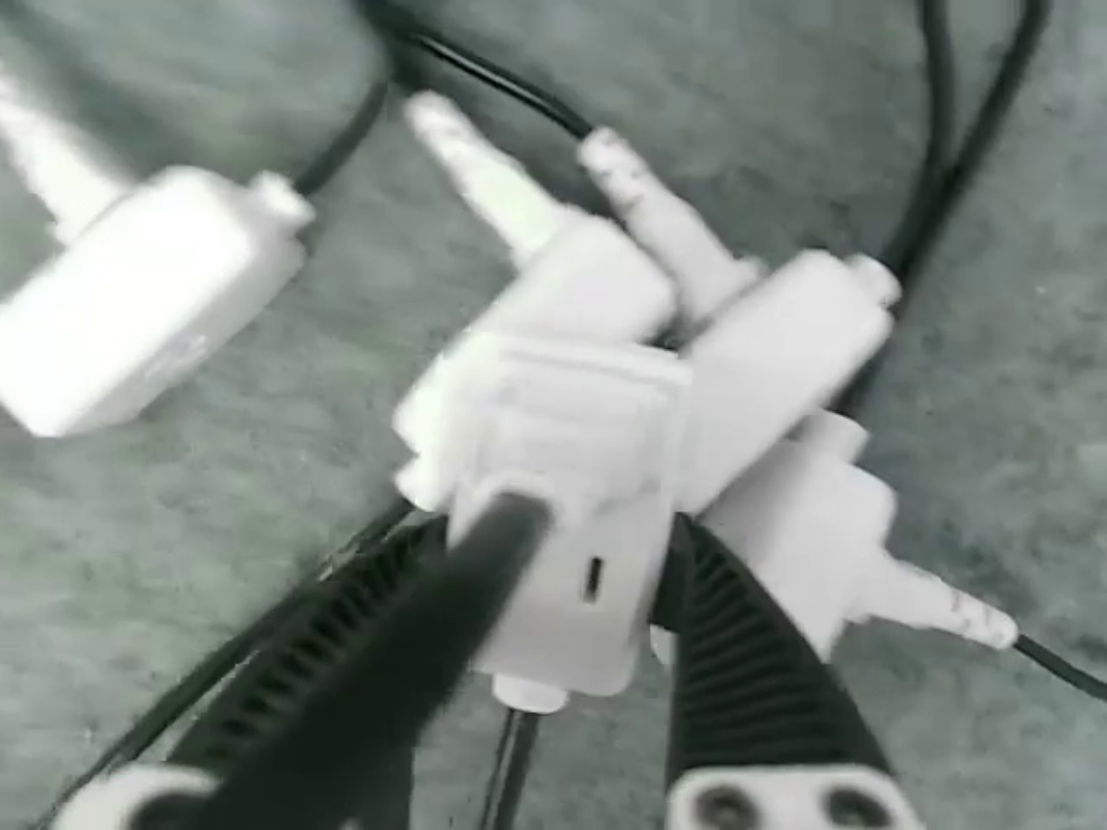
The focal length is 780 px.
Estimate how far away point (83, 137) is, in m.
0.137
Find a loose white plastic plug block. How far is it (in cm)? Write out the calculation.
Location: (149, 312)
Endpoints: (89, 225), (202, 361)
Span in the image = √((202 − 89)² + (361 − 225)²) = 177 px
True span ≈ 3.1 cm
Depth = focal length × true span / span in the image = 780 × 3.1 / 177 = 13.7 cm
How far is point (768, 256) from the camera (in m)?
0.155
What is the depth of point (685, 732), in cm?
8.6
